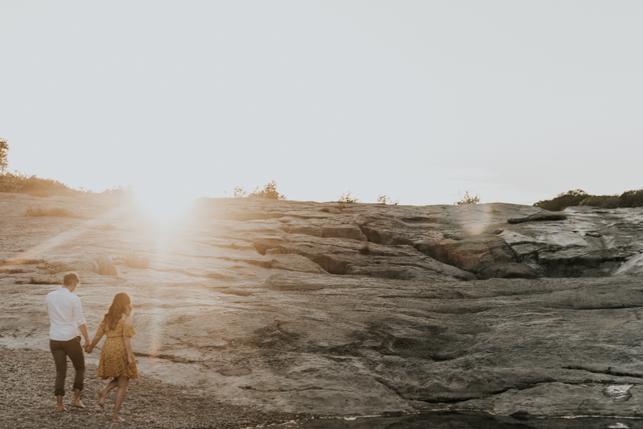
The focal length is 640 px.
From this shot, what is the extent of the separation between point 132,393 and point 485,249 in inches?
712

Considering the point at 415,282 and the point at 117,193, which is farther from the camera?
the point at 117,193

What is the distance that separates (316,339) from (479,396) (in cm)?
420

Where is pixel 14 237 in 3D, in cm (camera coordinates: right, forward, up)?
(-1170, 2415, -86)

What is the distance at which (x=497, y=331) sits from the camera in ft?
57.7

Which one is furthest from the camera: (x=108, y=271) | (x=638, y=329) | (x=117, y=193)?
(x=117, y=193)

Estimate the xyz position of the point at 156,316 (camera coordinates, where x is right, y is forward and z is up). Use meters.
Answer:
(-4.38, 16.93, -2.70)

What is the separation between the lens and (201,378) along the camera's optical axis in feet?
46.3

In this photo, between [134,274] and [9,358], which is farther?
[134,274]

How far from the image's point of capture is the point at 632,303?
63.6 ft

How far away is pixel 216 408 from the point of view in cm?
1272

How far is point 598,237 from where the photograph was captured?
90.2 feet

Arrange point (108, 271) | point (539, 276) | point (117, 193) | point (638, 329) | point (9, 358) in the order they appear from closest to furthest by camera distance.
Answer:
point (9, 358) → point (638, 329) → point (108, 271) → point (539, 276) → point (117, 193)

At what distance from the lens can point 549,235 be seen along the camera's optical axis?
2777 centimetres

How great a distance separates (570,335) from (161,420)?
10.8 meters

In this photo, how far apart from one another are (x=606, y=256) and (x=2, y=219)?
24830 millimetres

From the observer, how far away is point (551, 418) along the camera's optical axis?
42.4ft

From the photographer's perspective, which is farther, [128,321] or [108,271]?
[108,271]

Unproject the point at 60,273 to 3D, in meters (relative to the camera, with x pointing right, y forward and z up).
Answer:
(-8.38, 20.41, -1.90)

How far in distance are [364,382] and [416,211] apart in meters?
18.4

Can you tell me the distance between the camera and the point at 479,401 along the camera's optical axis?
14.1 m

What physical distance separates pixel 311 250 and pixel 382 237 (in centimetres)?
448

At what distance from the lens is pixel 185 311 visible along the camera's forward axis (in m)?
17.1
